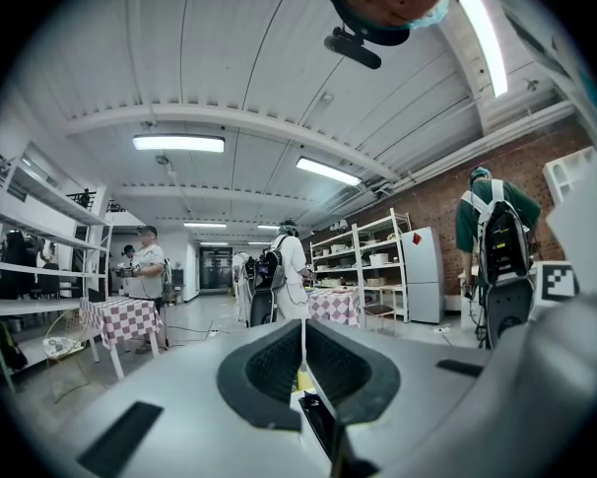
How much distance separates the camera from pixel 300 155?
7.817 feet

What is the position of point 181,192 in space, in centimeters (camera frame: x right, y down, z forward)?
(-259.5, -105.0, 276.3)

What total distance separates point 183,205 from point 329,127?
4.068 meters

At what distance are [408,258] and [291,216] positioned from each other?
3.754 meters

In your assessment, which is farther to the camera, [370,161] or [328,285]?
[328,285]

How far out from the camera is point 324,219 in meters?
5.065

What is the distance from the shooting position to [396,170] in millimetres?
2690

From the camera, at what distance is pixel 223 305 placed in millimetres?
4278

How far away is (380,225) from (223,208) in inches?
164.23

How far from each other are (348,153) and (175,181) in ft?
10.838

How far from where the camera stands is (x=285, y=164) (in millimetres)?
2594

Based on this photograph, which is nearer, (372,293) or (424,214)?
(424,214)

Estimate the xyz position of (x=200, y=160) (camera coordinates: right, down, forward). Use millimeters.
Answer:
(-1719, -1395, 2182)

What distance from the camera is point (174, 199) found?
3.164 m

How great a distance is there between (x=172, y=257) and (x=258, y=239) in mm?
3308

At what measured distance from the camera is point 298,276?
139.8 centimetres

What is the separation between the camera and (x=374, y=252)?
3.490 meters

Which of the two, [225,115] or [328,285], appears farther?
[328,285]

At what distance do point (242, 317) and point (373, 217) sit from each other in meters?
3.994

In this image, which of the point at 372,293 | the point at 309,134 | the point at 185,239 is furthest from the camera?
the point at 185,239

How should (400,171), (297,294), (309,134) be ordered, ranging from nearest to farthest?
(297,294), (309,134), (400,171)

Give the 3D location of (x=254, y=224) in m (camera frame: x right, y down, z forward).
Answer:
(-1.557, -0.531, 5.156)

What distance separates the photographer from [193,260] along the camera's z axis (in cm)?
509.1
